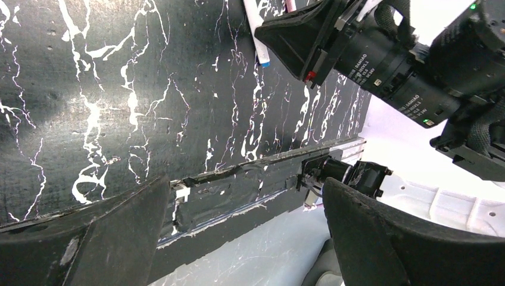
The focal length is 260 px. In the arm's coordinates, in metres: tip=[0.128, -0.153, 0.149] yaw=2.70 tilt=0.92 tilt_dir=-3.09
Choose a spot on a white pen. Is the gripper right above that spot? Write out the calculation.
White pen: pixel (255, 19)
Where the gripper would land: (130, 119)
Gap right in the image: about 0.166 m
Gap up in the image: about 0.075 m
Image right, in the arm's axes = (cos(yaw), sin(yaw)) = (cos(2.70), sin(2.70)) = (-0.904, 0.427)
Image up, in the arm's axes = (-sin(yaw), cos(yaw)) = (-0.427, -0.904)
Move = gap right * image right + gap up * image up = 0.166 * (-0.904, 0.427) + 0.075 * (-0.427, -0.904) = (-0.182, 0.003) m
New position = tip + move = (0.128, -0.153) + (-0.182, 0.003) = (-0.054, -0.150) m
Distance to move = sqrt((-0.182)^2 + 0.003^2) = 0.182 m
Lined up (within 0.02 m)? 0.182 >= 0.02, so no
